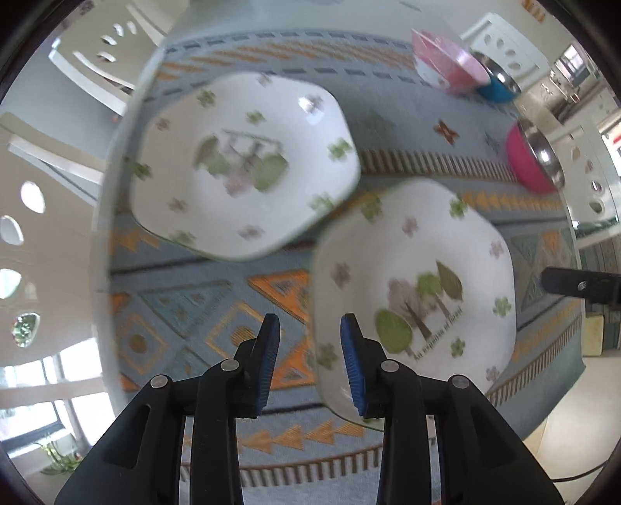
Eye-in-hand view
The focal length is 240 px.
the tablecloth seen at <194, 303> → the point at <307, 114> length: 8 inches
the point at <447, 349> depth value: 6 inches
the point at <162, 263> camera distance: 7 inches
